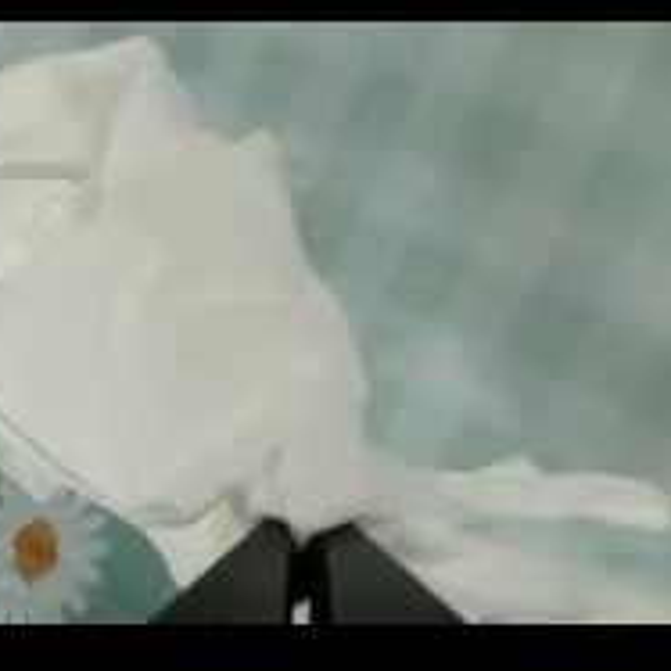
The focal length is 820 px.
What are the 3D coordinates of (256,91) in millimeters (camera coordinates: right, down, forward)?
(-50, -153, 520)

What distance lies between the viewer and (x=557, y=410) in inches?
17.55

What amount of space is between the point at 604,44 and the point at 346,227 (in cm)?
16.7

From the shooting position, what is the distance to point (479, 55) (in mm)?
462

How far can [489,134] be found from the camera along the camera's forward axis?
46.2 cm

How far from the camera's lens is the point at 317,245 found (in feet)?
1.644

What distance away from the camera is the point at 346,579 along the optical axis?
14.9 cm

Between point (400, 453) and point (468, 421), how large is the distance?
0.044 metres

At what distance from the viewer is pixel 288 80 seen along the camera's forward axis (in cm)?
51.0

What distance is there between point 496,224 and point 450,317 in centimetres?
5.7

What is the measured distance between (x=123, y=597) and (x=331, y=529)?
0.409 metres

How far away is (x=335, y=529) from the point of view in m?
0.173

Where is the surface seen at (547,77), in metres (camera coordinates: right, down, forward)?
(0.112, -0.137, 0.451)

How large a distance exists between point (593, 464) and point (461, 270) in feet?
0.416

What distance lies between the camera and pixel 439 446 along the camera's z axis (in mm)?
468

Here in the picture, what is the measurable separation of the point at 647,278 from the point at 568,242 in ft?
0.143

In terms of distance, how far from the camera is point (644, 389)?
43.1cm

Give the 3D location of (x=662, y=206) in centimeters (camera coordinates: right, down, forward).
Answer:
(16.5, -6.5, 43.0)
